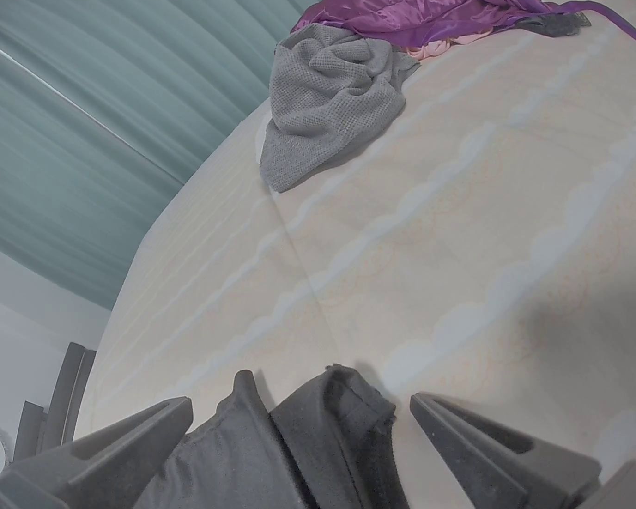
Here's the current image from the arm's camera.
**What's the camera's distance to the point at 258,280?
Options: 20.2 cm | 4.2 cm | 9.2 cm | 1.9 cm**
20.2 cm

**The point at 388,93 is how far from the camera?
Options: 12.5 cm | 20.0 cm**
20.0 cm

**Please report the distance between the lens and the point at 433,194.
Options: 29.2 cm | 6.8 cm | 14.0 cm | 60.6 cm**
14.0 cm

**Depth estimate for the point at 457,338, please.
Options: 2.1 cm | 4.4 cm | 9.1 cm**
9.1 cm

**between the point at 232,82 and the point at 324,336 which is further from camera
Options: the point at 324,336 | the point at 232,82**
the point at 232,82

**What is the distance between the camera and the point at 359,349?
Options: 5.2 cm | 11.5 cm | 1.1 cm | 2.4 cm**
11.5 cm

**I'm wondering how far the point at 258,280 is from the point at 232,82.
Options: 80.7 cm | 140.4 cm**
140.4 cm

**Using depth, how far is the point at 324,336 from the point at 388,93?
Options: 11.8 cm | 21.6 cm**
21.6 cm

